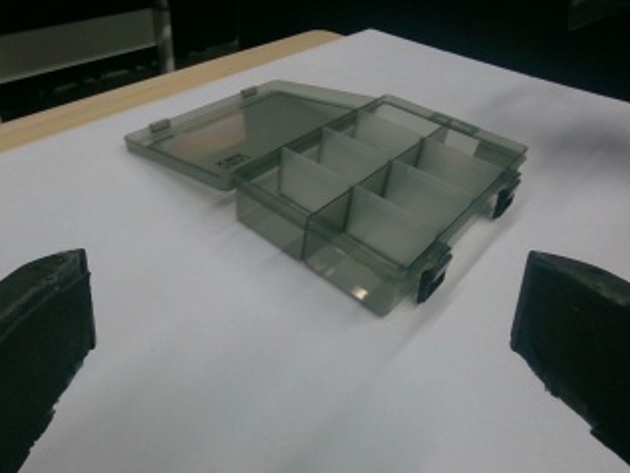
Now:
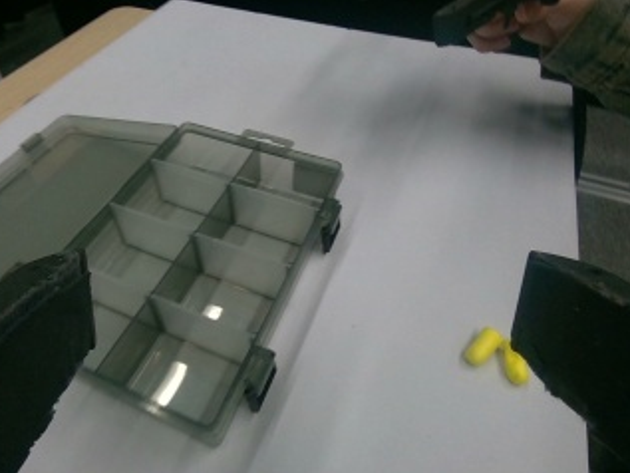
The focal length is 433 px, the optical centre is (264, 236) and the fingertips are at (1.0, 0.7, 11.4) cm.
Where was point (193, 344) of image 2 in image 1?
[367, 247]
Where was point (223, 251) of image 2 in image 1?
[414, 178]
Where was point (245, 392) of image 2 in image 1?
[422, 276]
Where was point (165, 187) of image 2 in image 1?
[362, 132]
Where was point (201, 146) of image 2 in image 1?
[395, 114]
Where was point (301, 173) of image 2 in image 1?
[482, 152]
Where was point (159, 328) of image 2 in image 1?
[342, 227]
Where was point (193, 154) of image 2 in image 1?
[384, 122]
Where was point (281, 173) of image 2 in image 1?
[462, 151]
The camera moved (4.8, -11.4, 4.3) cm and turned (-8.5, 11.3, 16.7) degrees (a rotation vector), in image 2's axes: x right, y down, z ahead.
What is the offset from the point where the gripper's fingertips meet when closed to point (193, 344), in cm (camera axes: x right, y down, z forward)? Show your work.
Match in image 1: (367, 247)
Lens distortion: small
Without the rotation = (367, 247) rotated by (8.5, -11.3, -16.7) degrees = (271, 166)
Disparity in y = 166 - 344 = -178 px
Pixels from centre = 166 - 236 = -70 px
Depth = (focal length * move down - pixels from centre * move ahead) / disparity = (433 * (-11.4) - (-70) * 4.3) / (-178) = (-4936.2 - (-301)) / (-178) = -4635.2 / (-178) = 26.0 cm
Right of the camera = (x - centre x) * depth / focal length = (193 - 264) * 26.0 / 433 = -4.3 cm
Down from the camera = (y - centre y) * depth / focal length = (344 - 236) * 26.0 / 433 = 6.5 cm
From the fingertips = (right, down, depth) - fingertips = (-4.3, 6.5, 26.0) - (1.0, 0.7, 11.4) = (-5.3, 5.8, 14.6) cm
Is that point where the fingertips would close? no
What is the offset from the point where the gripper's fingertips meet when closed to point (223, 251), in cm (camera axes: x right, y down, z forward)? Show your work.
Match in image 1: (414, 178)
Lens distortion: small
Without the rotation = (414, 178) rotated by (8.5, -11.3, -16.7) degrees = (296, 87)
Disparity in y = 87 - 251 = -164 px
Pixels from centre = 87 - 236 = -149 px
Depth = (focal length * move down - pixels from centre * move ahead) / disparity = (433 * (-11.4) - (-149) * 4.3) / (-164) = (-4936.2 - (-640.7)) / (-164) = -4295.5 / (-164) = 26.2 cm
Right of the camera = (x - centre x) * depth / focal length = (223 - 264) * 26.2 / 433 = -2.5 cm
Down from the camera = (y - centre y) * depth / focal length = (251 - 236) * 26.2 / 433 = 0.9 cm
From the fingertips = (right, down, depth) - fingertips = (-2.5, 0.9, 26.2) - (1.0, 0.7, 11.4) = (-3.5, 0.2, 14.8) cm
Is that point where the fingertips would close? no
